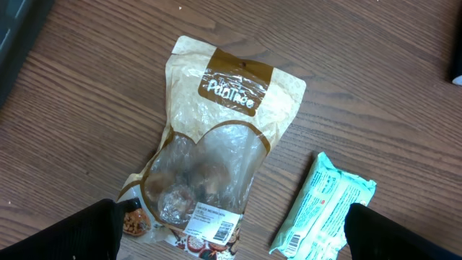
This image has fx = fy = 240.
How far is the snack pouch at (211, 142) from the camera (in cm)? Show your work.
True size ≈ 20.8 cm
Edges: (175, 246), (241, 60)
Size in pixels = √((241 - 175)² + (246 - 60)²) = 197 px
Distance from the camera = focal length × true size / size in pixels = 240 × 20.8 / 197 = 25.3 cm
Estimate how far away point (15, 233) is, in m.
0.256
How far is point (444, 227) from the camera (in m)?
0.296
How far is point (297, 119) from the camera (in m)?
0.279
